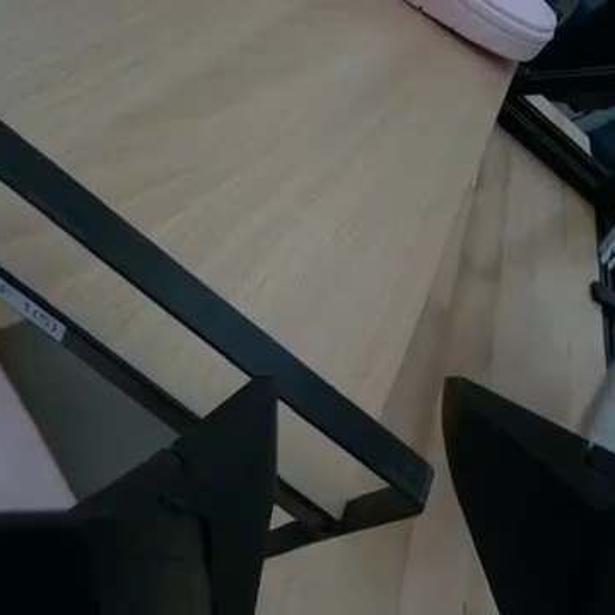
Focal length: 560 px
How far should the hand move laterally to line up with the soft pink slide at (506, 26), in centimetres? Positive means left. -11.0
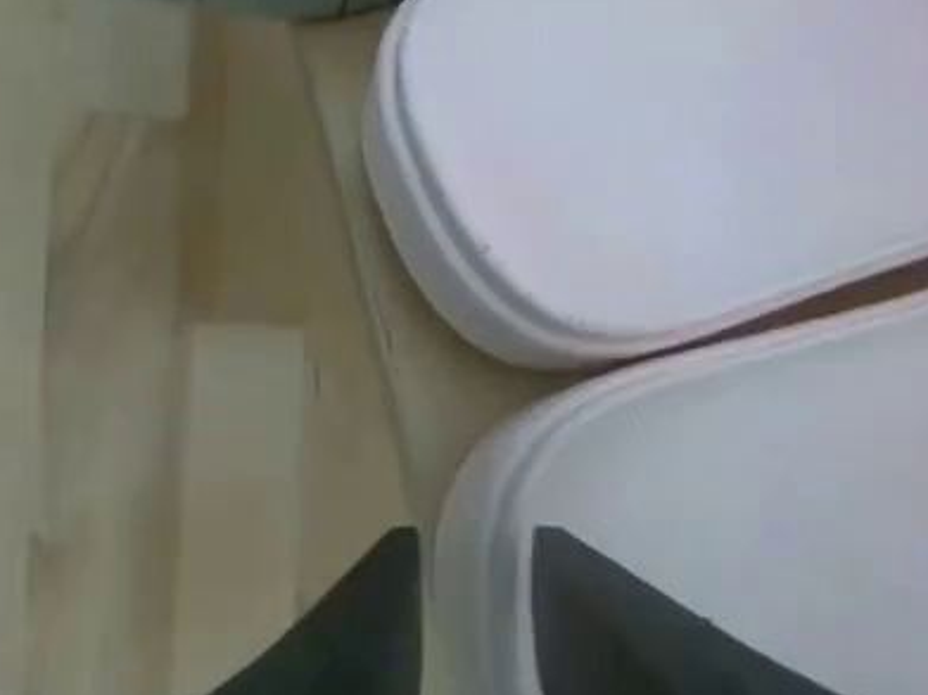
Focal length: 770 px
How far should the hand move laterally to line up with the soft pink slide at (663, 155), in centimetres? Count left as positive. -3.1
